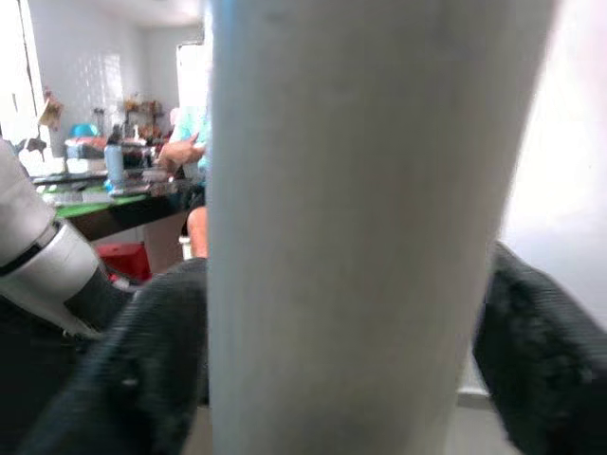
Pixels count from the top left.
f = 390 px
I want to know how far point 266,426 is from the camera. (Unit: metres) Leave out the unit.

0.062

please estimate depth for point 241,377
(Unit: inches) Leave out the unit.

2.4

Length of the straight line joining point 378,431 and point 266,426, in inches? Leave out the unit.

0.7

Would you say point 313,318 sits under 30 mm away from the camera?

No.

